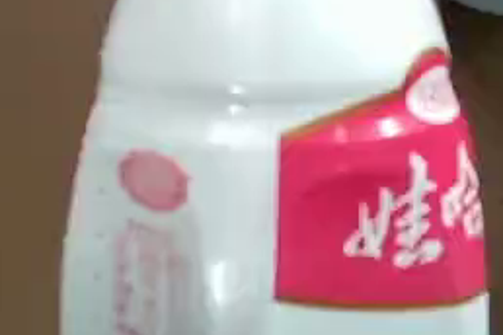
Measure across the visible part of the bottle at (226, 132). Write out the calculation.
True size ~ 4.8 cm
Opposite edges: (86, 132), (468, 132)
Apparent size = 468 - 86 = 382 px
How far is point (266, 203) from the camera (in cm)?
8.4
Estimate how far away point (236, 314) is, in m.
0.09
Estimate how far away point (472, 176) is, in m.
0.10
